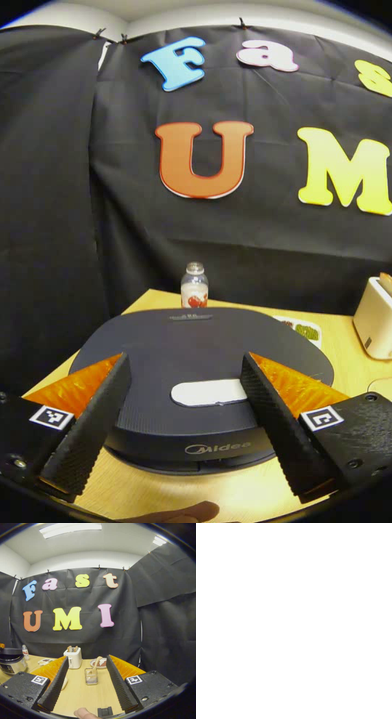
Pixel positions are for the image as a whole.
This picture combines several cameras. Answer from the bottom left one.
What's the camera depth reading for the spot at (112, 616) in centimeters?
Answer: 103.0
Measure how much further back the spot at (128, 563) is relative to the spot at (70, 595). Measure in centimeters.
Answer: 25.8
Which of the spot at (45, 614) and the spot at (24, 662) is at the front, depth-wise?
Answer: spot at (24, 662)
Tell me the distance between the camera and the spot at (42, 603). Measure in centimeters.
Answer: 93.5
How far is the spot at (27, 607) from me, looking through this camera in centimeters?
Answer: 85.9
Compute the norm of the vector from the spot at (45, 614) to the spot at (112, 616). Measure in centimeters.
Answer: 81.7
